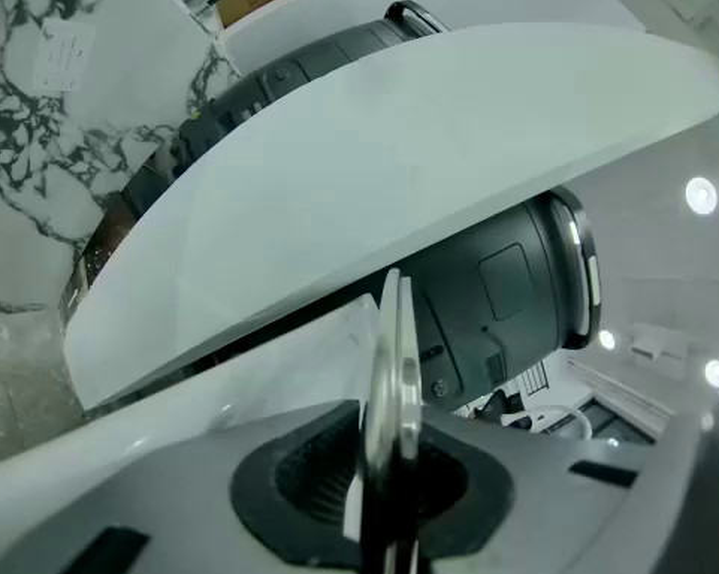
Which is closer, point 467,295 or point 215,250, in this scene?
point 215,250

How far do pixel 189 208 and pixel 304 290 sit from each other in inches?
6.08

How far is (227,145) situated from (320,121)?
0.10 metres

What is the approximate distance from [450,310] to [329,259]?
37.7 cm

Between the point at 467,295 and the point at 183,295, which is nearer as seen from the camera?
the point at 183,295

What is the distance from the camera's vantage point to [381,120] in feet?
0.60

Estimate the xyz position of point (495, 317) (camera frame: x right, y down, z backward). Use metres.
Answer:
(0.321, 0.073, -0.482)

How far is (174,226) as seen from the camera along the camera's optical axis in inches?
7.90

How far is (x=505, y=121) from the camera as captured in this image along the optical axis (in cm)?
16.6

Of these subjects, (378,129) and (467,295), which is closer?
(378,129)

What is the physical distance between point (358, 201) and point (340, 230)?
3.1cm

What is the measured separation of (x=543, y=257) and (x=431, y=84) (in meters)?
0.48

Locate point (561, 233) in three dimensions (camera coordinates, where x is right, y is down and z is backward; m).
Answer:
(0.491, -0.129, -0.431)

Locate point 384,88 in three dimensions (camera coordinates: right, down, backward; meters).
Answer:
(0.025, -0.201, -0.183)

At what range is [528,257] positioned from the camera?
17.78 inches

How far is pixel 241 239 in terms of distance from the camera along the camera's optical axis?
200 millimetres

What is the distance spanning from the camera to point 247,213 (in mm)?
197

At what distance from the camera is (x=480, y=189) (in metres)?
0.18

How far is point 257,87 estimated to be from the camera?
0.40 m

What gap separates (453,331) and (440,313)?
58 mm

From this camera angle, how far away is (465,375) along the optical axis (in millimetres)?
523
